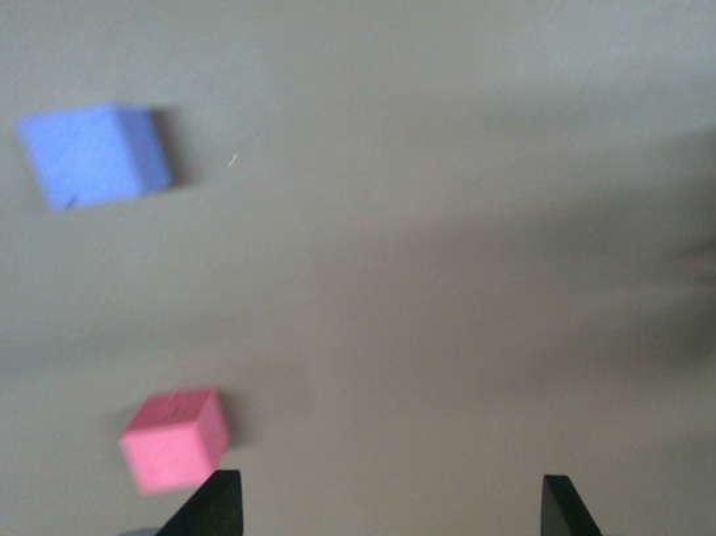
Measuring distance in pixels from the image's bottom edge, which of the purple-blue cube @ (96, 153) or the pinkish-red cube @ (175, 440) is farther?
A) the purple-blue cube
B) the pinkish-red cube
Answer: A
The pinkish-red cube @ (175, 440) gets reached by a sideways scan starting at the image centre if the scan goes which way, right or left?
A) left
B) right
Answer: A
